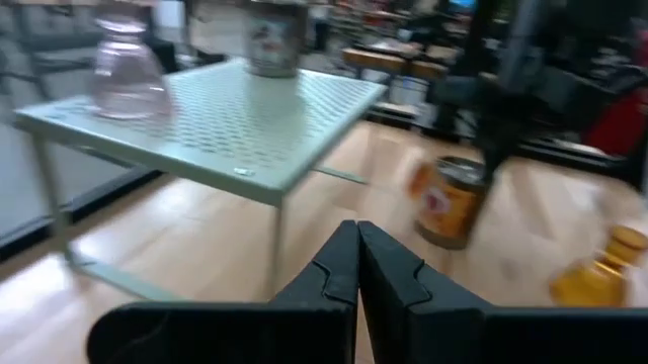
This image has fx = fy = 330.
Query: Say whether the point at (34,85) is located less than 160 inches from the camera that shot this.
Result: yes
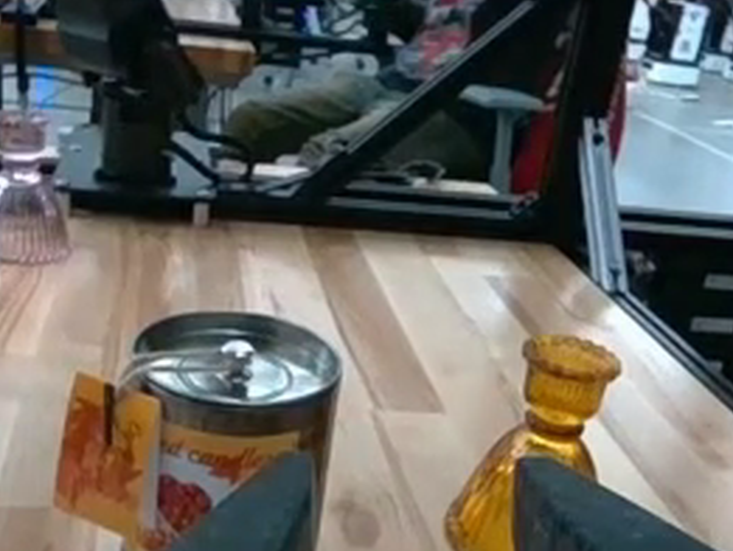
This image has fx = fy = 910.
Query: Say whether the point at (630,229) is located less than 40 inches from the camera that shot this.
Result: yes
